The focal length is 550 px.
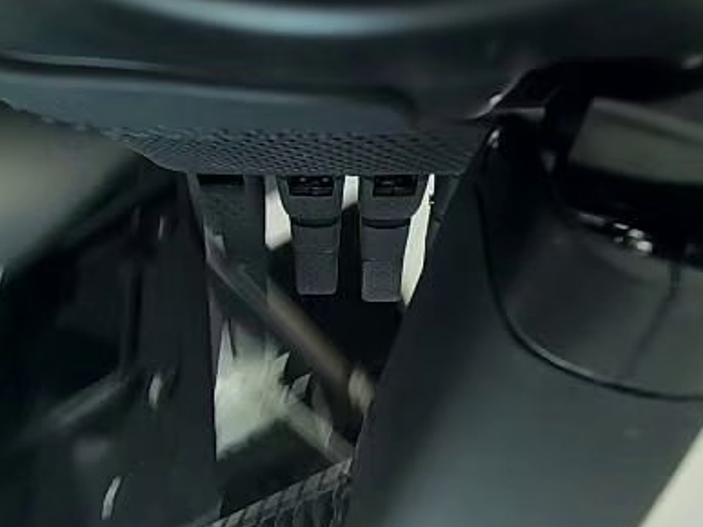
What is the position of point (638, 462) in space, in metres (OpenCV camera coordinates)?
(0.031, 0.022, 0.060)

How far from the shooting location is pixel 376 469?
8.1 centimetres

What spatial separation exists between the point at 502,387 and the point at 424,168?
40 mm

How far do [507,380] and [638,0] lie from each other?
0.04 m

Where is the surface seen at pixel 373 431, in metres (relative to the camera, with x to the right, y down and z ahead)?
(0.003, 0.025, 0.082)

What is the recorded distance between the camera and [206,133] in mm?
76

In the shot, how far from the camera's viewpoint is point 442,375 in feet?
0.22

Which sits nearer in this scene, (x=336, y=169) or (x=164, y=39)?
(x=164, y=39)

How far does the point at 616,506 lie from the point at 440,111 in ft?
0.16

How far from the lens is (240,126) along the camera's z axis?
0.223 ft

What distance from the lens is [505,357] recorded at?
59 millimetres

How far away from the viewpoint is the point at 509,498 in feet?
0.22

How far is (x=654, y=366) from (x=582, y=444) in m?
0.01

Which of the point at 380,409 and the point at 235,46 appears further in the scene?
the point at 380,409

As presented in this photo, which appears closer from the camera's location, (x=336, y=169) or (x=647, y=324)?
(x=647, y=324)

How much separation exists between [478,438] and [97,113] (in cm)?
5.9

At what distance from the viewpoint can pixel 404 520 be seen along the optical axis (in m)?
0.08

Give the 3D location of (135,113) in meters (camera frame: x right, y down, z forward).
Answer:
(-0.025, -0.017, 0.065)

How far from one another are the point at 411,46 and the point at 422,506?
2.23 inches

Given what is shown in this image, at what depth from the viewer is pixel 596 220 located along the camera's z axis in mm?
55

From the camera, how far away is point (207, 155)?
89 millimetres
